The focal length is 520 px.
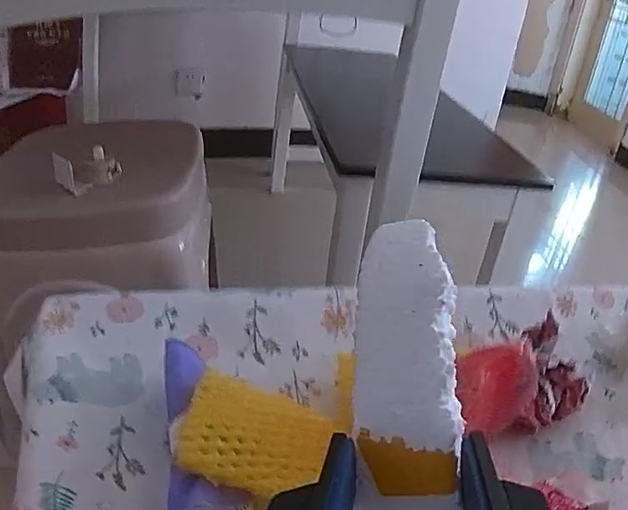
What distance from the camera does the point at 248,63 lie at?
162.2cm

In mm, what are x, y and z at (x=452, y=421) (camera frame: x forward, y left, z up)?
(115, -32, -39)

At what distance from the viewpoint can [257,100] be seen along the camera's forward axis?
1.70 meters

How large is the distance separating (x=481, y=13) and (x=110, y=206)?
61.96 inches

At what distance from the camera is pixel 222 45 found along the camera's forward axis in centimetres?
157.5

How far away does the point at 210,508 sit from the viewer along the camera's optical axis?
19.9 cm

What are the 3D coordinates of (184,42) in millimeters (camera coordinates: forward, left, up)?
(1542, 438, 687)

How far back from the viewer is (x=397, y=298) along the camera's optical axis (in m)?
0.13

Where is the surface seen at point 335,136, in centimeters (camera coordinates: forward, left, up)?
(72.2, -2.7, 16.7)

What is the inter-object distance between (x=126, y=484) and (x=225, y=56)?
1.58m

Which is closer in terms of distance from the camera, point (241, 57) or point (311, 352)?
point (311, 352)

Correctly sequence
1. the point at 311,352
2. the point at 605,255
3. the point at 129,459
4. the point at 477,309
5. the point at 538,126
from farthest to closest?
the point at 538,126
the point at 605,255
the point at 477,309
the point at 311,352
the point at 129,459

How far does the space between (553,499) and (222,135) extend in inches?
65.84

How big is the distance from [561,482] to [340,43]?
151.8 cm

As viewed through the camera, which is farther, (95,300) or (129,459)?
(95,300)

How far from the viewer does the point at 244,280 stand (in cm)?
121.9

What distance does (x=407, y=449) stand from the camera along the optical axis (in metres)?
0.12

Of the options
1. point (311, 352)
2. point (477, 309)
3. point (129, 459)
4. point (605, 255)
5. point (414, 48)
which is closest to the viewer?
point (129, 459)

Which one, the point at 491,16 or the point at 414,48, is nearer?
the point at 414,48

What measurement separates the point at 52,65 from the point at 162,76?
0.38 meters

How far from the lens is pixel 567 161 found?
2320 mm

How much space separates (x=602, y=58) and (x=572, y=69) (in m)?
0.22

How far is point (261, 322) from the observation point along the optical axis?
12.57 inches
